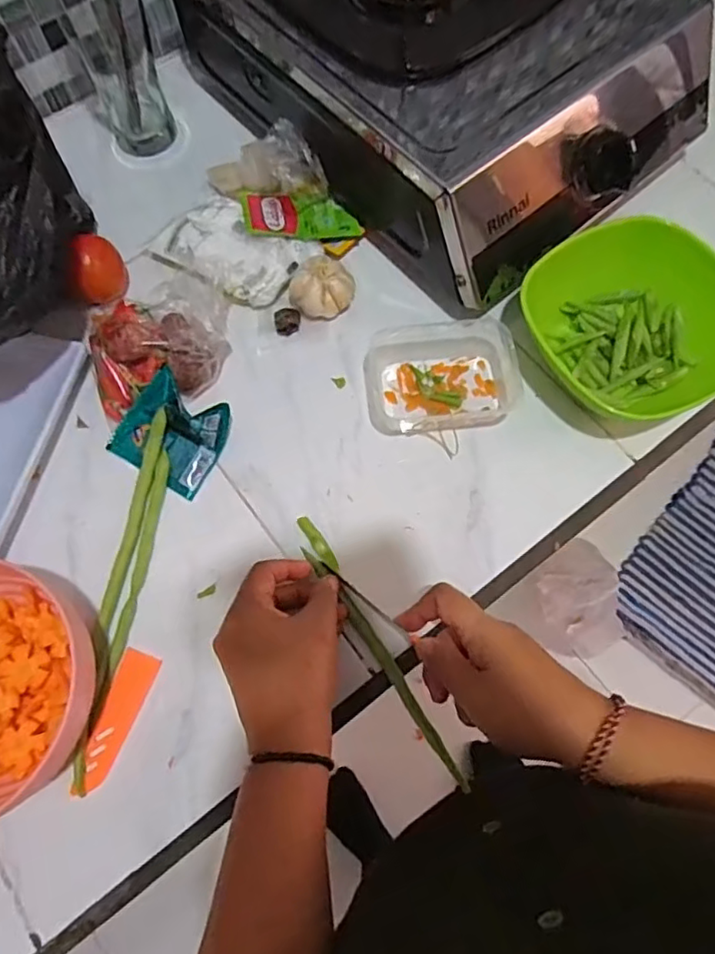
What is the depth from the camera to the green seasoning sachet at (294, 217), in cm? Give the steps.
Opposite edges: (242, 214), (358, 221)
Physical size parallel to the image plane: about 9.8 cm
Size in the image = sqrt((358 - 242)^2 + (221 - 214)^2) = 116 px
Focal length: about 610 px
Distance = focal length * physical size / size in the image = 610 * 9.8 / 116 = 51.5 cm
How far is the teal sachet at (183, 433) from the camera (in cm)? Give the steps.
Opposite edges: (129, 408), (216, 463)
Physical size parallel to the image plane: about 7.7 cm
Size in the image = sqrt((216 - 129)^2 + (463 - 408)^2) = 103 px
Distance = focal length * physical size / size in the image = 610 * 7.7 / 103 = 45.6 cm
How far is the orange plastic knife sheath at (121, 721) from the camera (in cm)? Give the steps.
Opposite edges: (144, 652), (84, 796)
Physical size parallel to the image plane: about 10.1 cm
Size in the image = sqrt((144 - 84)^2 + (796 - 652)^2) = 156 px
Distance = focal length * physical size / size in the image = 610 * 10.1 / 156 = 39.5 cm
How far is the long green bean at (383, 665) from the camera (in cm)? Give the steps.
Opposite edges: (299, 528), (468, 781)
Physical size parallel to the image plane: about 20.4 cm
Size in the image = sqrt((468 - 299)^2 + (781 - 528)^2) = 304 px
Distance = focal length * physical size / size in the image = 610 * 20.4 / 304 = 40.9 cm
